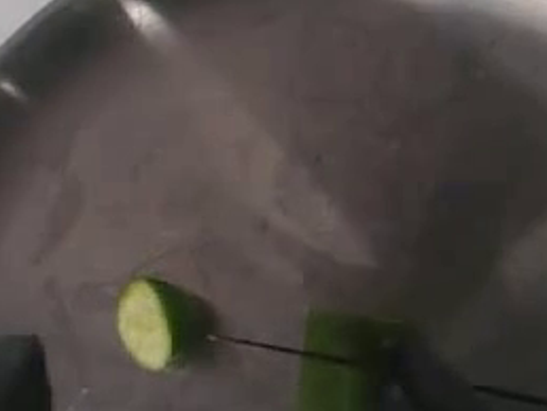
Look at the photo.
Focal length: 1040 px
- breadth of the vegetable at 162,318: 0.022 m.
